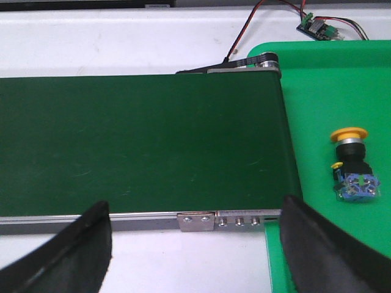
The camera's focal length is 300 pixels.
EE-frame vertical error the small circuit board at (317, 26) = 7.0 cm up
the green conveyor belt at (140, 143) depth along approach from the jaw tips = 16.4 cm
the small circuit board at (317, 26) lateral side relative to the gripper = Right
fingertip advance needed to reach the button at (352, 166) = 18.4 cm
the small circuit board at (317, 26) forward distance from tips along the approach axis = 35.6 cm
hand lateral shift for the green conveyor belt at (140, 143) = 5.4 cm to the left
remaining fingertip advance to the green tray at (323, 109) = 26.6 cm
